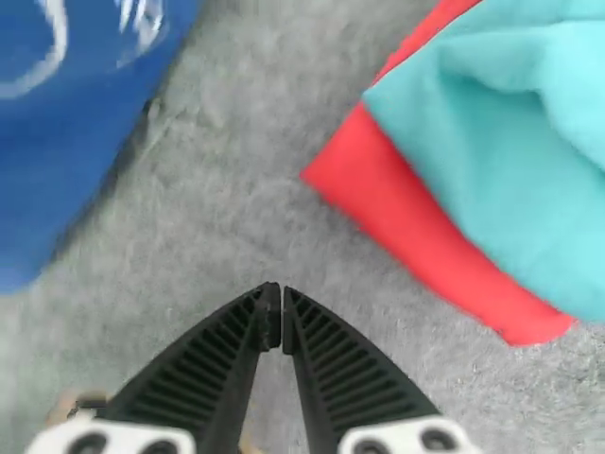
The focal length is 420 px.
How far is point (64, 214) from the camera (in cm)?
21.4
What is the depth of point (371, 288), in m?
0.25
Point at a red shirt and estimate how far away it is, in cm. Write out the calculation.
Position in the image: (406, 228)
Edge pixels: (331, 140), (531, 343)
Size in pixels = sqrt((531 - 331)^2 + (343 - 140)^2) = 285 px
Physical size ≈ 14.0 cm
Depth = focal length * physical size / size in pixels = 420 * 14.0 / 285 = 20.6 cm
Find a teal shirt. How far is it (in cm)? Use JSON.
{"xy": [510, 161], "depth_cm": 18.0}
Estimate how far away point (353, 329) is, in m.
0.11
